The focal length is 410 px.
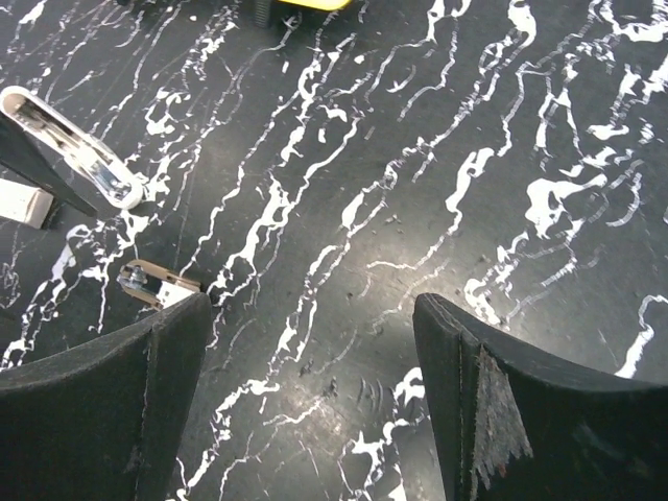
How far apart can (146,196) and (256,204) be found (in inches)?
3.71

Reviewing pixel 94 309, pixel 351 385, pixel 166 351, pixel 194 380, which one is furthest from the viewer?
pixel 94 309

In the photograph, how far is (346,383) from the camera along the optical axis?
27.5 cm

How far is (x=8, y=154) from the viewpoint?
21.8cm

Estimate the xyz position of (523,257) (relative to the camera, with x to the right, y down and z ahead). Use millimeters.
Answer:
(124, 2, 269)

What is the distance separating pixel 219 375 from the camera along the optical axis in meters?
0.291

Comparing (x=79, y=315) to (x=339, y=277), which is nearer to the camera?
(x=339, y=277)

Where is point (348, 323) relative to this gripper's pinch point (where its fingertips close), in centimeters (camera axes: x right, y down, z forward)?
(1.7, 3.0, 13.3)

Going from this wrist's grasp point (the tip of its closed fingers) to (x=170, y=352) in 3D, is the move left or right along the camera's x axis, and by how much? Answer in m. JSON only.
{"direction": "left", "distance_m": 0.036}

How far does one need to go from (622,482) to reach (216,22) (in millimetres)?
397

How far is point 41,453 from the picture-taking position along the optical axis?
61mm

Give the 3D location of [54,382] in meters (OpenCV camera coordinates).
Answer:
(-0.046, 0.021, 0.067)

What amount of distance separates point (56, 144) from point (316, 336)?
24.8 centimetres

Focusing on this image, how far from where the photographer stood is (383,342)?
275 mm

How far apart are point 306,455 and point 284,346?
2.88 inches

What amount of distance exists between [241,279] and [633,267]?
26.0cm

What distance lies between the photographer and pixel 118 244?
1.067ft

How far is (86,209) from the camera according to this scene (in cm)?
26.6

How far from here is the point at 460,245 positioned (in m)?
0.278

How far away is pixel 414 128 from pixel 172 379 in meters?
0.247

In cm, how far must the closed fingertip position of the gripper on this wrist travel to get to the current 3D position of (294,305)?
14.4

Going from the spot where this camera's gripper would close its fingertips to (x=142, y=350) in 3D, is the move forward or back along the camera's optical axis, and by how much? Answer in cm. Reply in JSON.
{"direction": "back", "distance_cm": 5.6}

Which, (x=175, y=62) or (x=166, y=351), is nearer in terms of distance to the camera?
(x=166, y=351)

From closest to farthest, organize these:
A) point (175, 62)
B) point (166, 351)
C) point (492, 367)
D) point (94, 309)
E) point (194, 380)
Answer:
point (492, 367)
point (166, 351)
point (194, 380)
point (94, 309)
point (175, 62)

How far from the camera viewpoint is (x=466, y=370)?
0.099m

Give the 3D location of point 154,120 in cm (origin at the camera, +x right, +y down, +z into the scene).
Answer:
(-15.0, -11.2, 34.0)

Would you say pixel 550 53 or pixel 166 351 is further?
pixel 550 53
